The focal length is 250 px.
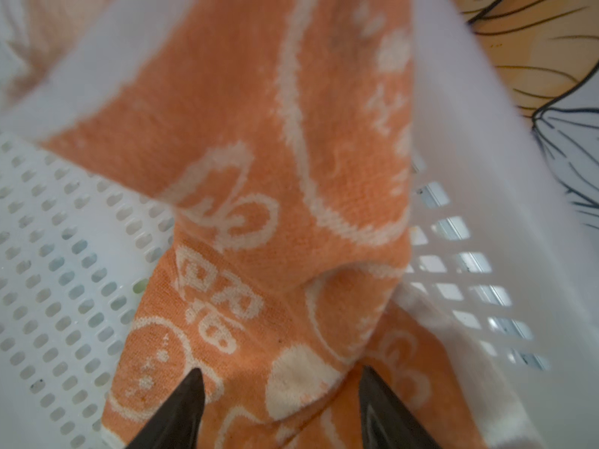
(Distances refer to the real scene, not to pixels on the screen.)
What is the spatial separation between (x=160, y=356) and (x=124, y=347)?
0.81 inches

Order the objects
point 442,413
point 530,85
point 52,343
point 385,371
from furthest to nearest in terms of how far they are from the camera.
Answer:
point 530,85 > point 52,343 > point 385,371 > point 442,413

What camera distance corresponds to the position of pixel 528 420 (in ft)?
0.246

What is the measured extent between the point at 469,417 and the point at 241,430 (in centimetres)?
10.9

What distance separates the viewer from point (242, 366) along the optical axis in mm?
129

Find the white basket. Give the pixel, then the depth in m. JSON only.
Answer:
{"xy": [27, 232], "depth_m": 0.137}

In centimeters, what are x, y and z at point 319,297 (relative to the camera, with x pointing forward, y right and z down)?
(8.4, 0.6, 2.3)

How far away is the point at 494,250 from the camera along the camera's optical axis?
6.6 centimetres

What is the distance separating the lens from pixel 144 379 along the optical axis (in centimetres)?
12.7

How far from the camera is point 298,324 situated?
0.105 metres

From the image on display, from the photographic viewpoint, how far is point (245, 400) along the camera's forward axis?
130 millimetres

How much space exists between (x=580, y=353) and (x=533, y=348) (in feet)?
0.034

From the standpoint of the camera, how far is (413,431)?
64 mm

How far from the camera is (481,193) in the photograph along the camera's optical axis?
0.061 meters

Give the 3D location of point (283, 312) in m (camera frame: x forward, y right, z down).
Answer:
(0.112, -0.007, 0.038)

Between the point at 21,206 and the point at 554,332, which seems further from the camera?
the point at 21,206

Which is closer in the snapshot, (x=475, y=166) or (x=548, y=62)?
(x=475, y=166)

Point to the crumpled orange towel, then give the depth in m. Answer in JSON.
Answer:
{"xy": [259, 156], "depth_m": 0.057}

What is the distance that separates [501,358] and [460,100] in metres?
0.076
